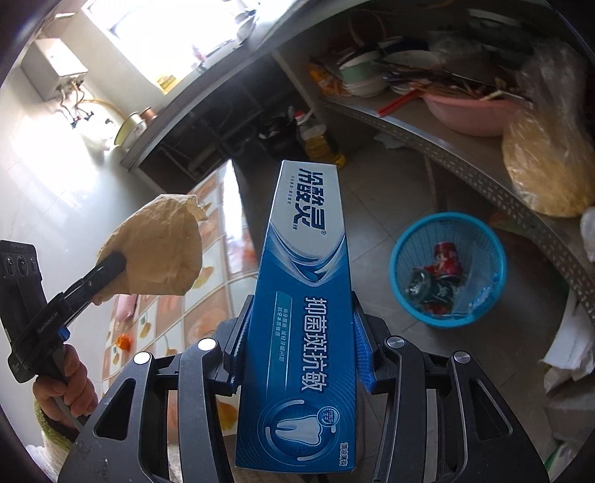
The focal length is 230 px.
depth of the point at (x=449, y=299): 16.4 in
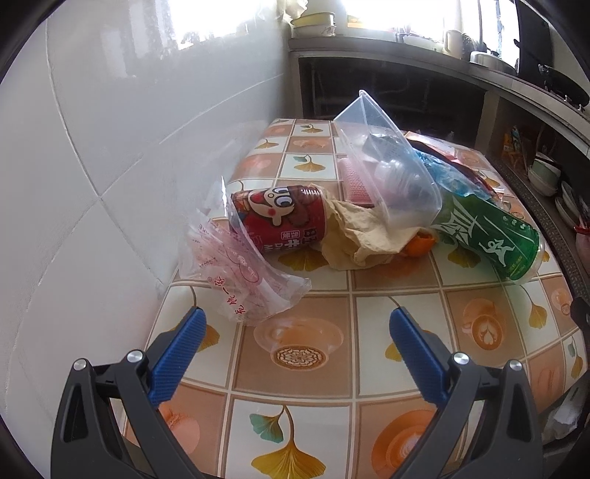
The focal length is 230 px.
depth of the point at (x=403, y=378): 5.9 in
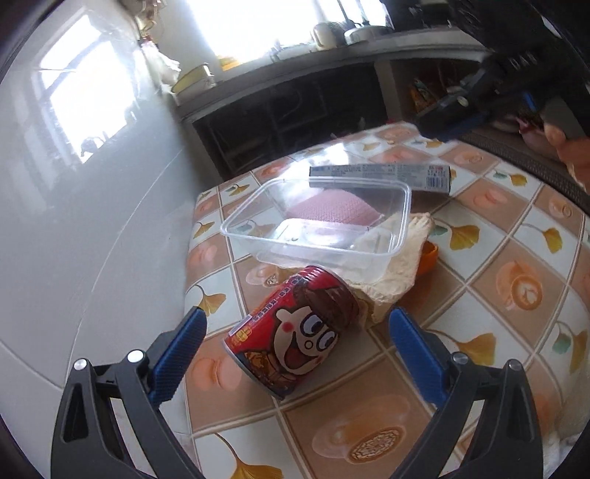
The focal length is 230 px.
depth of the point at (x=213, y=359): 8.1 in
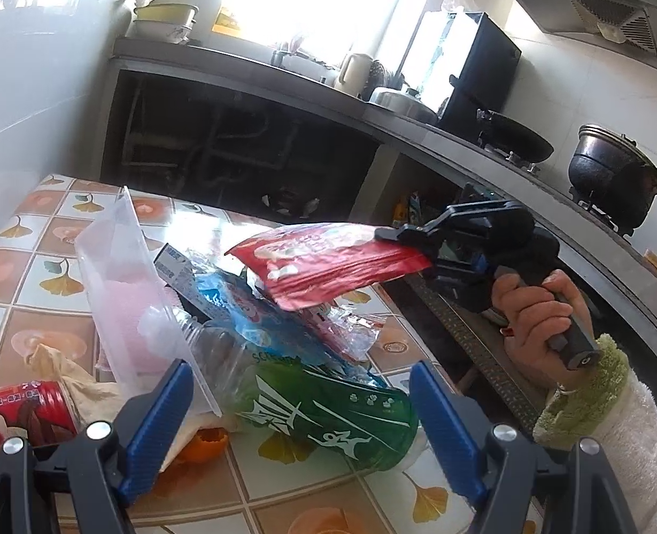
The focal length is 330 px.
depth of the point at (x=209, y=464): 7.9 in
